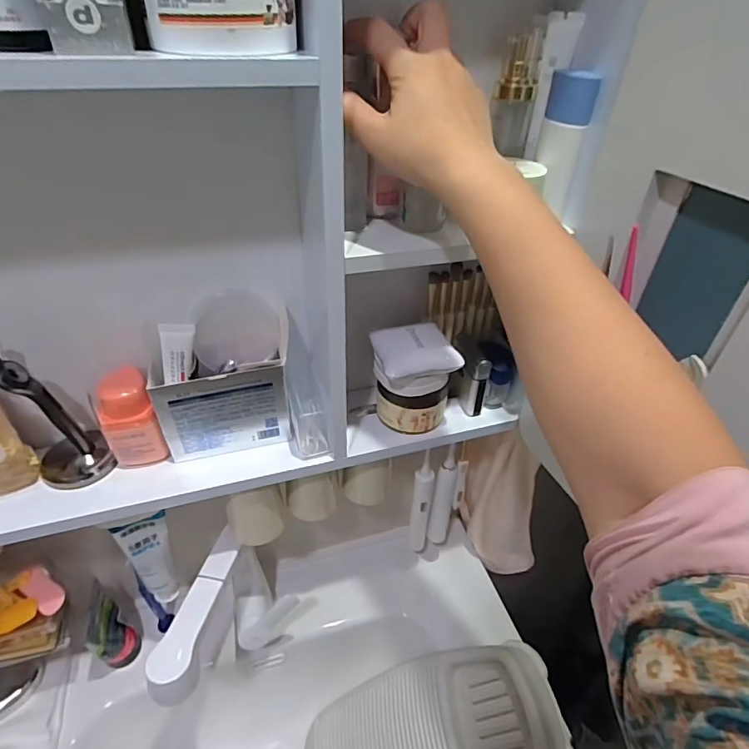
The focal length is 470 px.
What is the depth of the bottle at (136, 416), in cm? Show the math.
Edge pixels: (114, 370), (144, 466)
Real size ≈ 9.6 cm
Apparent size = √((144 - 114)² + (466 - 370)²) = 101 px
Depth = focal length · real size / apparent size = 470 · 9.6 / 101 = 44.7 cm
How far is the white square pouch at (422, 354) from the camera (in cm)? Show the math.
Edge pixels: (375, 363), (460, 354)
Real size ≈ 8.5 cm
Apparent size = √((460 - 375)² + (363 - 354)²) = 85 px
Depth = focal length · real size / apparent size = 470 · 8.5 / 85 = 47.0 cm
